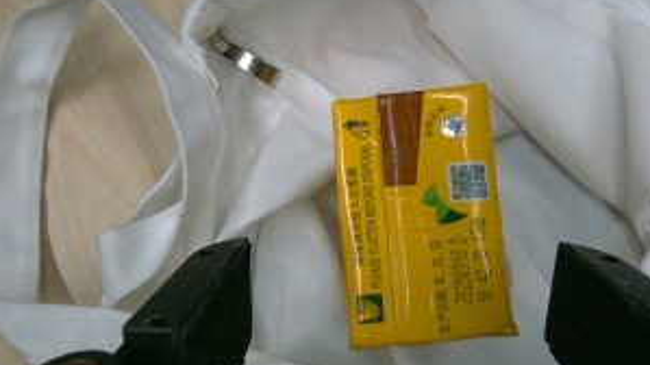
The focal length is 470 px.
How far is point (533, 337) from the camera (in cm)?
21.5
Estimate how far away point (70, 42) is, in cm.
23.8
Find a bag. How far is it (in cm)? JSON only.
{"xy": [568, 81], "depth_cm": 20.3}
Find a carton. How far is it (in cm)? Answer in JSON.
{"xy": [425, 211], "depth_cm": 11.4}
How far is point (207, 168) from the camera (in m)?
0.18
